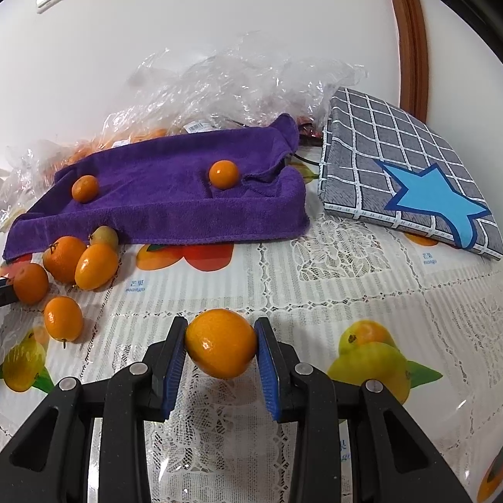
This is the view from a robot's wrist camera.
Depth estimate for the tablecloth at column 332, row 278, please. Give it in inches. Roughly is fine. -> I'd say 6 in.
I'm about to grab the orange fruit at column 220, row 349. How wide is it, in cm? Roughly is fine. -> 3 cm or so.
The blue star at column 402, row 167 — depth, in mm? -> Its depth is about 214 mm.
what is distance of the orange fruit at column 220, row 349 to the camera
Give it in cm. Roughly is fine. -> I'd estimate 10 cm.
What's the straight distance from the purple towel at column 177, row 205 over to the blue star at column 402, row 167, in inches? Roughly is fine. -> ~11 in
